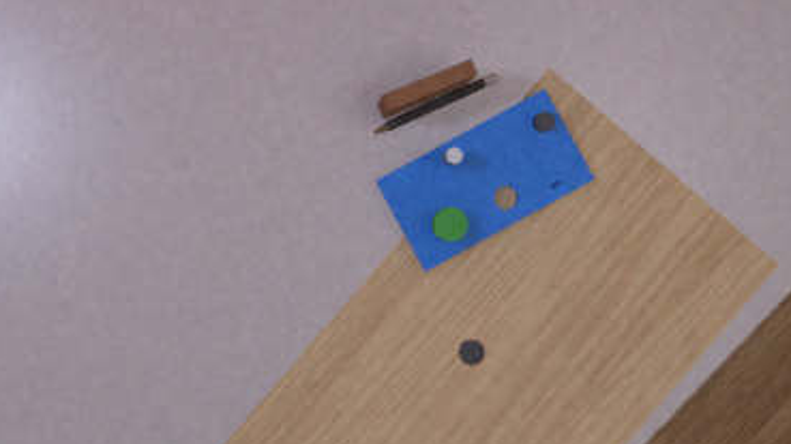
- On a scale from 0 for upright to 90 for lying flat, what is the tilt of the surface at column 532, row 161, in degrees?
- 90 deg
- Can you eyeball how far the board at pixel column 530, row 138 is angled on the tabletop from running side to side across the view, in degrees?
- 29 deg
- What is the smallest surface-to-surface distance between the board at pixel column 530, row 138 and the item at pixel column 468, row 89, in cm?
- 2.3 centimetres
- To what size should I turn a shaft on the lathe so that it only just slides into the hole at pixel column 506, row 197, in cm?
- 2.0 centimetres
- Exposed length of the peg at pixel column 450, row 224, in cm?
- 2.3 centimetres
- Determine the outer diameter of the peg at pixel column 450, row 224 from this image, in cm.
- 2.7 centimetres
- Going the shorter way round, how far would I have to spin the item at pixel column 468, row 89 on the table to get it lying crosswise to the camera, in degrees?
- 25 deg
